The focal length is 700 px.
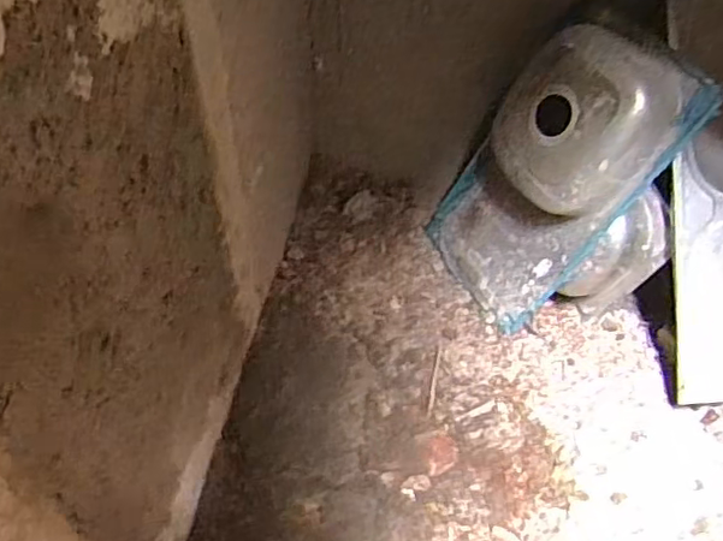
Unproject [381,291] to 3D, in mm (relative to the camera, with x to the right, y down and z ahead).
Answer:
(52, 53, 1776)

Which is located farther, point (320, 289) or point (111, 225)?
point (320, 289)

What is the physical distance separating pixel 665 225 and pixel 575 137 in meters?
0.310

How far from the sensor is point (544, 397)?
5.245ft

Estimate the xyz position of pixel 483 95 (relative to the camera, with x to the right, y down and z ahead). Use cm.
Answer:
(29.4, -42.4, 169.7)

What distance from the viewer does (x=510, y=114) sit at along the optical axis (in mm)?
1617

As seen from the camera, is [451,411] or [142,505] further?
[451,411]

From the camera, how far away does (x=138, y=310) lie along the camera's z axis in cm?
91.9

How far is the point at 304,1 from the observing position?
5.270ft

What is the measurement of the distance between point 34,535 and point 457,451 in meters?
0.969

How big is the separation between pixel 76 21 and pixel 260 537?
0.984m

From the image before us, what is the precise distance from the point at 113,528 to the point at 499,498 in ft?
2.679

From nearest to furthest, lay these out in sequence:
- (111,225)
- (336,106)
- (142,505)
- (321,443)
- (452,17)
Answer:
(111,225) < (142,505) < (321,443) < (452,17) < (336,106)

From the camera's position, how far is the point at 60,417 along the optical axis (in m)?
0.745

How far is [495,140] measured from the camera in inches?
65.57

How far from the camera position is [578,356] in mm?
1683

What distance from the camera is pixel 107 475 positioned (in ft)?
2.888

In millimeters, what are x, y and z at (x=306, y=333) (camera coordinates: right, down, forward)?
(-127, 145, 1603)

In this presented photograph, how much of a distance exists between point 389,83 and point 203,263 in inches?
34.60

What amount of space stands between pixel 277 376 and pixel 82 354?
761mm

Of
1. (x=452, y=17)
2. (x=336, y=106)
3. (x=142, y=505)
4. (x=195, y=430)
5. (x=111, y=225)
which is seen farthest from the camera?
(x=336, y=106)

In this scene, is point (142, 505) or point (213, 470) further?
point (213, 470)

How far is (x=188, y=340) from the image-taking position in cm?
112.3
